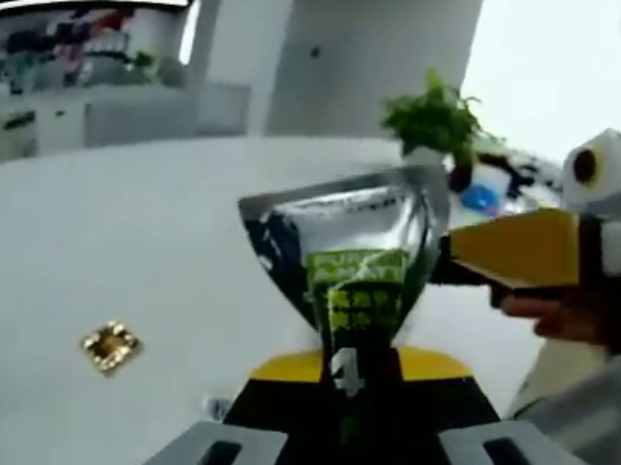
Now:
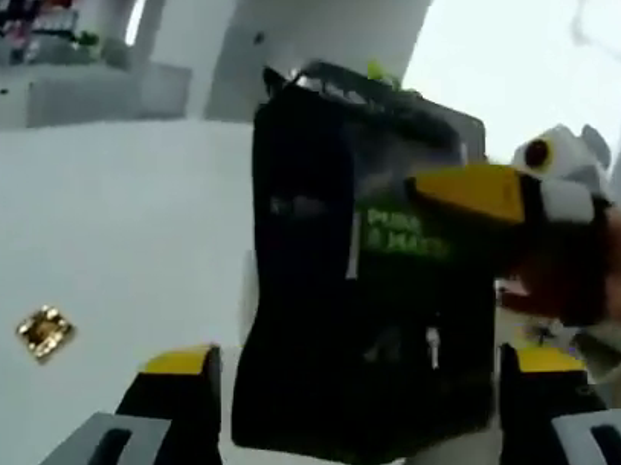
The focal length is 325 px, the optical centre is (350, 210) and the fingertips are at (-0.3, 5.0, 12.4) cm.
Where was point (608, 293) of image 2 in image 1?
out of view
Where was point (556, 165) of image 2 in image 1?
[604, 181]
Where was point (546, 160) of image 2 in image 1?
[594, 175]
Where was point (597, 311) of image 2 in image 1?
out of view
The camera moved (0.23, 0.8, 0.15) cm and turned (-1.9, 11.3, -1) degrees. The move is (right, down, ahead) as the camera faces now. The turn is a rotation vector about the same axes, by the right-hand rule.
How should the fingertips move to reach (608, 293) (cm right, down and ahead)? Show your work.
In image 1: out of view, so can't triangulate
Depth by eye ≈ 16.8 cm
Right of the camera ≈ 18.0 cm
Down from the camera ≈ 5.8 cm
Offset = (right, down, depth) - fingertips = (18.0, 5.8, 16.8) - (-0.3, 5.0, 12.4) = (18.3, 0.8, 4.4) cm
If I closed now, would that point be between the fingertips? no
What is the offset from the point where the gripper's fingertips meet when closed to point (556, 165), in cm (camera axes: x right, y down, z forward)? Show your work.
In image 1: (604, 181)
Lens distortion: too large to triangulate
Depth by eye ≈ 18.9 cm
Right of the camera ≈ 14.1 cm
Down from the camera ≈ -3.1 cm
Offset = (right, down, depth) - fingertips = (14.1, -3.1, 18.9) - (-0.3, 5.0, 12.4) = (14.4, -8.1, 6.5) cm
If I closed now, would that point be between the fingertips? no
